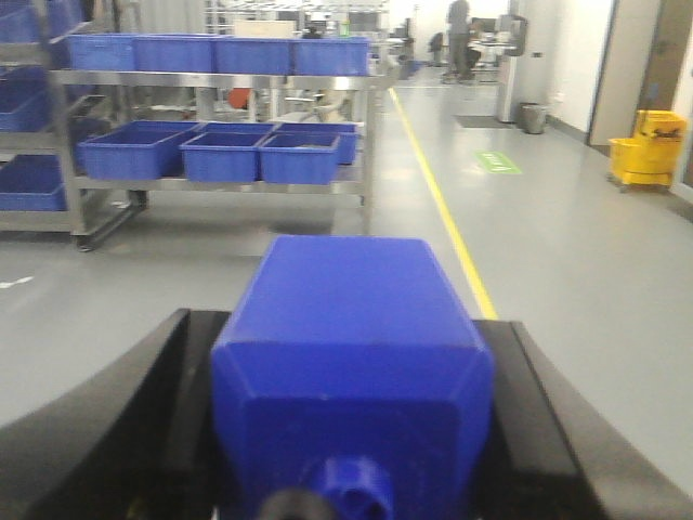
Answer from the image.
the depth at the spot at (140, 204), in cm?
333.8
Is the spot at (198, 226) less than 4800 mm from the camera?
yes
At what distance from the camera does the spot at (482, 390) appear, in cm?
7.9
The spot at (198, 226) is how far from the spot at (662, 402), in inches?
91.9
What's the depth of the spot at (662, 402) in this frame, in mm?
1662
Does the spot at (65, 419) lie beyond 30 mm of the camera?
yes
